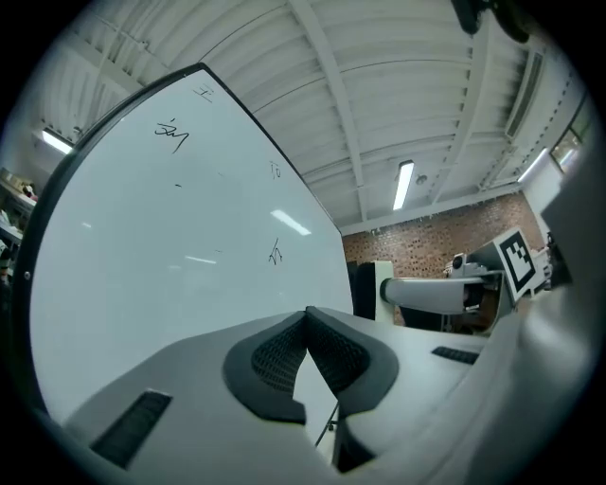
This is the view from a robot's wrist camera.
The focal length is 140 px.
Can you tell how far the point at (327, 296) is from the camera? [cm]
49.5 centimetres from the camera.

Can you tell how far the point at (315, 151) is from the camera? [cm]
159.6 centimetres from the camera.

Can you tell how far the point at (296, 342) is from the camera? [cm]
8.9 centimetres from the camera.

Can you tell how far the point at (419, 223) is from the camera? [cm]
270.9 centimetres from the camera.

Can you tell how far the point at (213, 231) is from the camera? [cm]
16.6 centimetres from the camera.

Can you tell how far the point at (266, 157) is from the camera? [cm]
33.2 centimetres from the camera.

